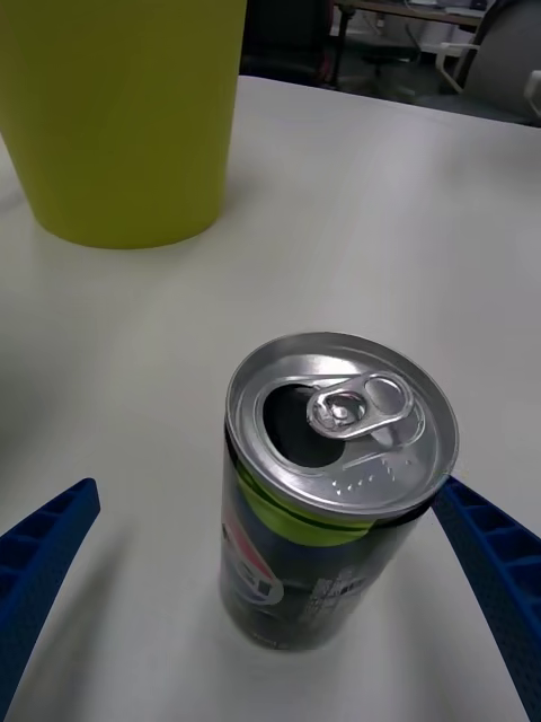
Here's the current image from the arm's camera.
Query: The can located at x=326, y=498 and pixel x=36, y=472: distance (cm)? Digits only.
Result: 16.0
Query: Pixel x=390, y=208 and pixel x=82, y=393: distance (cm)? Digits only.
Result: 32.9
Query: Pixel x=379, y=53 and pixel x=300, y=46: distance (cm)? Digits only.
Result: 157.4
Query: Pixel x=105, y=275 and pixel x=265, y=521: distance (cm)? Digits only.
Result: 25.4
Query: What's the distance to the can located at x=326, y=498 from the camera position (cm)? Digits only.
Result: 8.6
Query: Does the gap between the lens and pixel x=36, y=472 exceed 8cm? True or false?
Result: True.
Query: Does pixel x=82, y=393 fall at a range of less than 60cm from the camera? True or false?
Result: True.
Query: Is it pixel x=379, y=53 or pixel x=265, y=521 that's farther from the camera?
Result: pixel x=379, y=53
